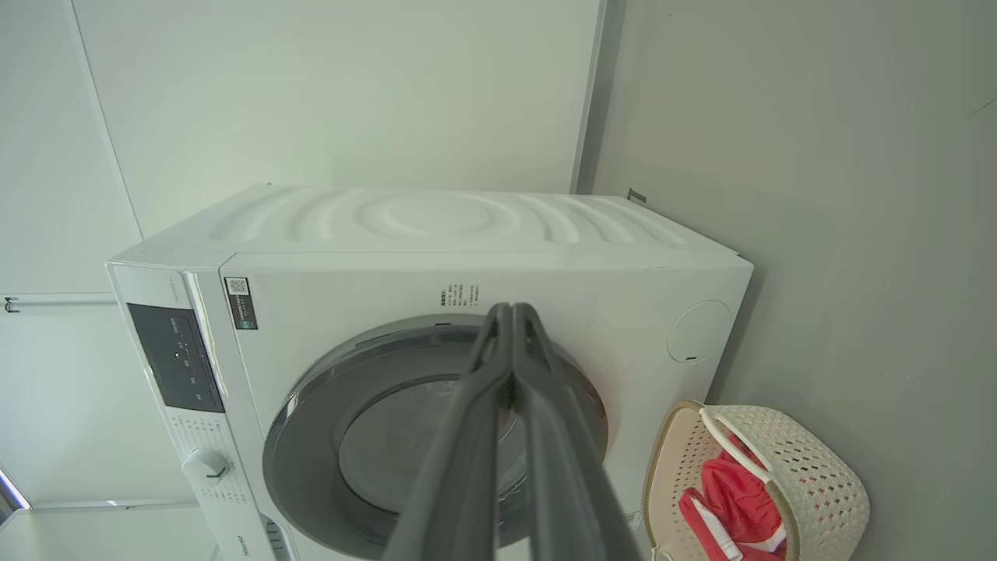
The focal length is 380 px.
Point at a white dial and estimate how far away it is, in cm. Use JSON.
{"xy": [206, 466], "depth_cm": 42.7}
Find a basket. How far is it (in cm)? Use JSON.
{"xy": [815, 488], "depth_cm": 34.0}
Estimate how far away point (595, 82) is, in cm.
86.8
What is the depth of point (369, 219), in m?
0.482
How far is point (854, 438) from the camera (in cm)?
36.8
